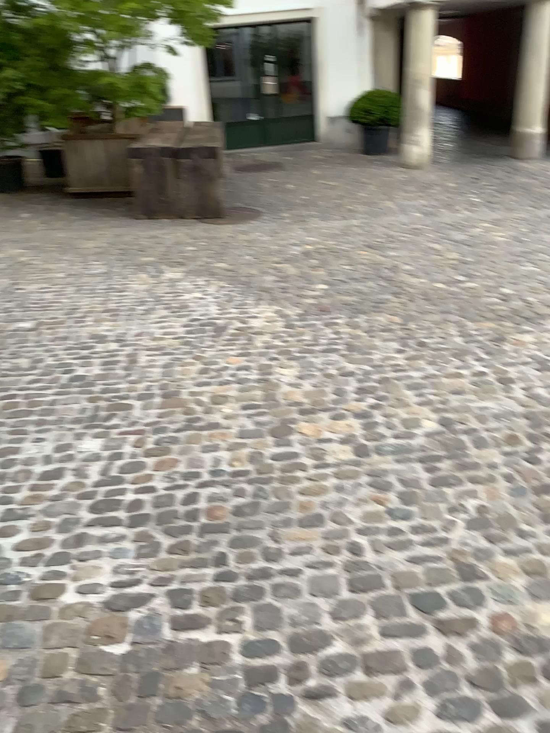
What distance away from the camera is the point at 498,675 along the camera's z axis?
1602mm

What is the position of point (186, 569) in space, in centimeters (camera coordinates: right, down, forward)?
(-29, 67, 200)

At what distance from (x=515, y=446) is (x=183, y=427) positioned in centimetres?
145

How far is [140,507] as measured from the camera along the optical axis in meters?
2.29

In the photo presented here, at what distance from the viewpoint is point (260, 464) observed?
252cm

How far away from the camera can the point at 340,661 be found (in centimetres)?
167

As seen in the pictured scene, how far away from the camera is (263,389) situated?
309cm

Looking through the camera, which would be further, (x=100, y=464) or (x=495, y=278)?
(x=495, y=278)

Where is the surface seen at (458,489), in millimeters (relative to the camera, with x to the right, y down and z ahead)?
(688, 473, 2309)

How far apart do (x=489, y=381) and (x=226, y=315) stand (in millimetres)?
1720

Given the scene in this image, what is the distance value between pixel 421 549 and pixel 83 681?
110cm

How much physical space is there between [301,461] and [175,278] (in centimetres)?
263

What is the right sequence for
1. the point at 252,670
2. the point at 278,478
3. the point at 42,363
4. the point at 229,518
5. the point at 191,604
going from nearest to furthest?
the point at 252,670 → the point at 191,604 → the point at 229,518 → the point at 278,478 → the point at 42,363

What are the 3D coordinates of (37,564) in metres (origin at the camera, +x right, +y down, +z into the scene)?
(-0.80, 0.67, 2.05)

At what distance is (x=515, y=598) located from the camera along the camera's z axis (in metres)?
1.83

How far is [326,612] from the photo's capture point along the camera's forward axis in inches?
71.6

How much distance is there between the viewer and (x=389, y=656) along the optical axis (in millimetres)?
1677

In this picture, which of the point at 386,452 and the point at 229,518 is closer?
the point at 229,518

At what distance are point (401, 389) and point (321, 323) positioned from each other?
3.06 ft

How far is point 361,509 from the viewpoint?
7.32 feet

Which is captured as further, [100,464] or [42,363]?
[42,363]

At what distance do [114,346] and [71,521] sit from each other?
5.11 ft

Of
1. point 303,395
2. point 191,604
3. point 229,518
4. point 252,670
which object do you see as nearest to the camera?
point 252,670
